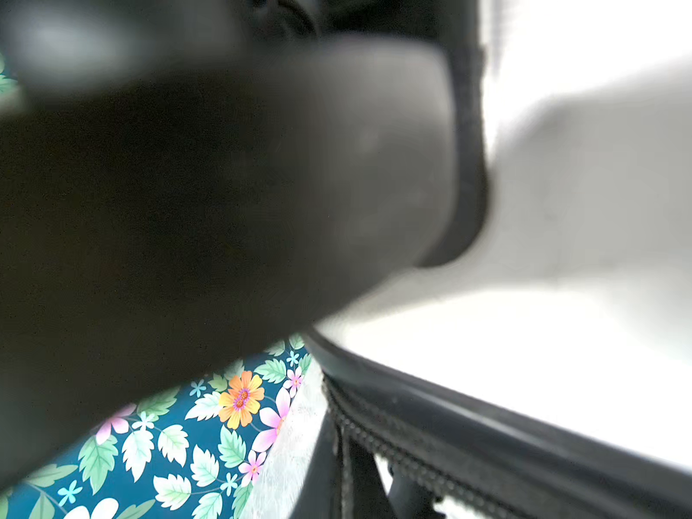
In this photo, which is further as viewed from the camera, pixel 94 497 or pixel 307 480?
pixel 94 497

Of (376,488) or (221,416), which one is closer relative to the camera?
(376,488)

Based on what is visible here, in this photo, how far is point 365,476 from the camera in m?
0.061

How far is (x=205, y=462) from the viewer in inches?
22.12

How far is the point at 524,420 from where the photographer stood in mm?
63

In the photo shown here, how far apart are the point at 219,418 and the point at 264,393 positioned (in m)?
0.101

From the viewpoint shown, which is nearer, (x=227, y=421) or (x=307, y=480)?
(x=307, y=480)

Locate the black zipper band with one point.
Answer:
(446, 448)

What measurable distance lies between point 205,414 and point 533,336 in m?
0.669

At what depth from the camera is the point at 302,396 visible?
59.5 cm

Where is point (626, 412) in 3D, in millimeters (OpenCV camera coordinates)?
(50, 26, 54)

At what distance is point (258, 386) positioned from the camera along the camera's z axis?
653 mm

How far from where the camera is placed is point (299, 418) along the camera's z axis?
1.827 ft

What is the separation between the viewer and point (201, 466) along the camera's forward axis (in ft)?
1.829

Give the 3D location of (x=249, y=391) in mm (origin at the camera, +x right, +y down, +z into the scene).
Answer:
(-210, 270, 638)

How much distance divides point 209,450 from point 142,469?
109 mm

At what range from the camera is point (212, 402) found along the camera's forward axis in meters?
0.591
